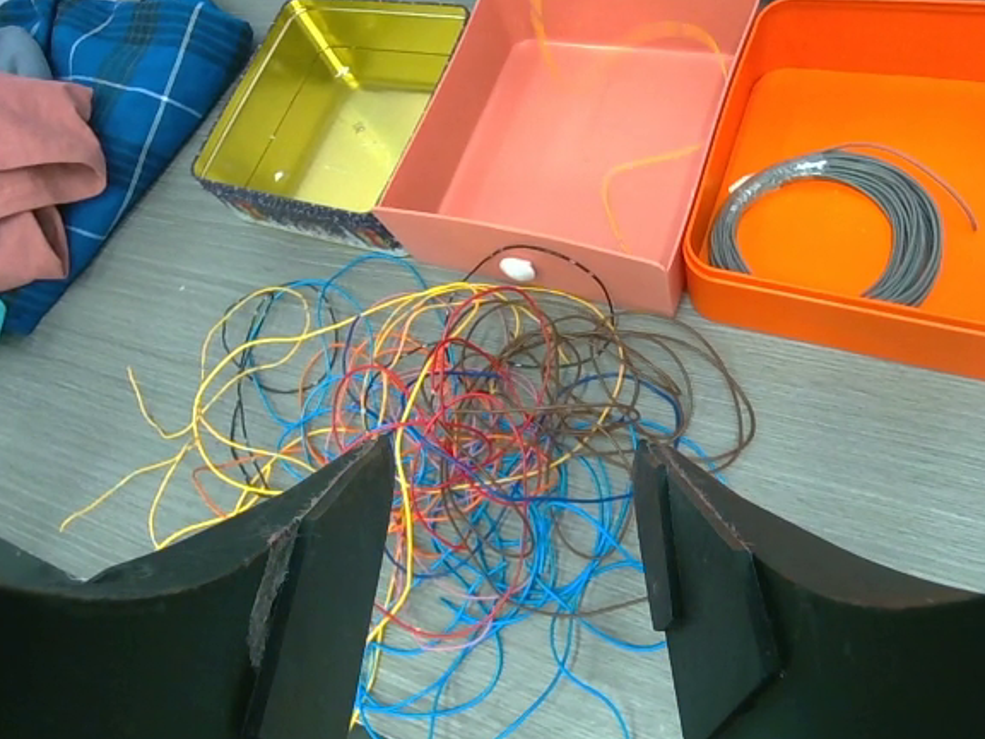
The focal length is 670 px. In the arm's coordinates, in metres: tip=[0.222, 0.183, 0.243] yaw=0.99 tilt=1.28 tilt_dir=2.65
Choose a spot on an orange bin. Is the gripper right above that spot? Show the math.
Orange bin: at (955, 82)
Spot straight below the gripper: (648, 574)
Offset right in the image ≈ 0.200 m
Offset up in the image ≈ 0.273 m
Image right, in the arm's axes = (cos(yaw), sin(yaw)) = (cos(0.99), sin(0.99)) = (0.549, 0.836)
Image up, in the arm's axes = (-sin(yaw), cos(yaw)) = (-0.836, 0.549)
Move = offset right * image right + offset up * image up = 0.200 * (0.549, 0.836) + 0.273 * (-0.836, 0.549) = (-0.118, 0.317) m
Goal = tip + move = (0.222, 0.183) + (-0.118, 0.317) = (0.104, 0.500) m
Distance to move = sqrt((-0.118)^2 + 0.317^2) = 0.338 m
Lined up (within 0.02 m)? 0.338 >= 0.02, so no
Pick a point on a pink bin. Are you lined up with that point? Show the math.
Pink bin: at (563, 137)
Spot straight below the gripper: (648, 574)
Offset right in the image ≈ -0.038 m
Offset up in the image ≈ 0.290 m
Image right, in the arm's axes = (cos(yaw), sin(yaw)) = (cos(0.99), sin(0.99)) = (0.549, 0.836)
Image up, in the arm's axes = (-sin(yaw), cos(yaw)) = (-0.836, 0.549)
Move = offset right * image right + offset up * image up = -0.038 * (0.549, 0.836) + 0.290 * (-0.836, 0.549) = (-0.263, 0.127) m
Goal = tip + move = (0.222, 0.183) + (-0.263, 0.127) = (-0.041, 0.310) m
Distance to move = sqrt((-0.263)^2 + 0.127^2) = 0.292 m
Lined up (within 0.02 m)? 0.292 >= 0.02, so no
